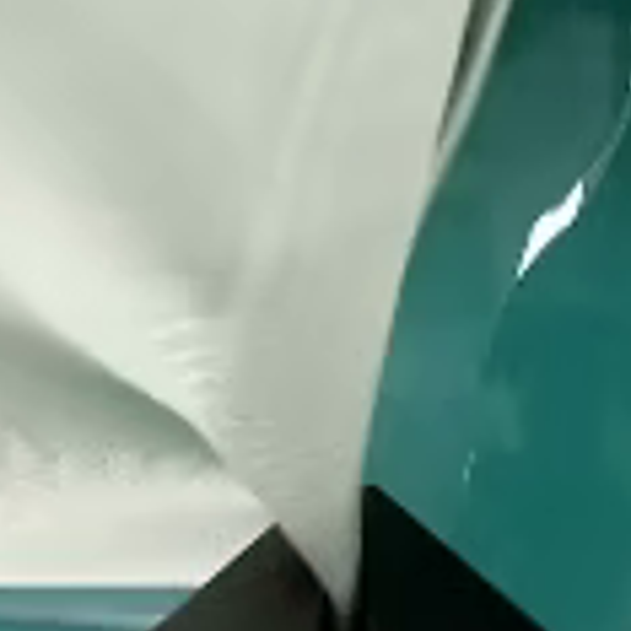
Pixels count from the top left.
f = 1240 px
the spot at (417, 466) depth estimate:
30.5cm
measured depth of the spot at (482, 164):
26.1cm
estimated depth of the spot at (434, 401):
29.5cm
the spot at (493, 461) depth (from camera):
30.0cm
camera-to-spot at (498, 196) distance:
26.5cm
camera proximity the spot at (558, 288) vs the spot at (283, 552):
the spot at (283, 552)
